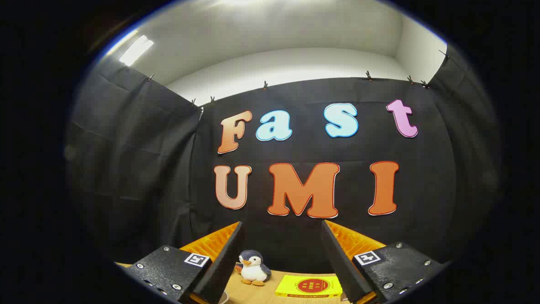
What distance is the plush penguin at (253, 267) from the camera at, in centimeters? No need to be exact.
48 cm

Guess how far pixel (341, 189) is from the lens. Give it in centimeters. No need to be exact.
72 cm

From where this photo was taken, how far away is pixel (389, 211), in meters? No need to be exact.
0.56 m

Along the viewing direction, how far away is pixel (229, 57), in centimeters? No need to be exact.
195 cm

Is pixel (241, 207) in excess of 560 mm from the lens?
yes

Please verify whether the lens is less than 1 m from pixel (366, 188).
yes

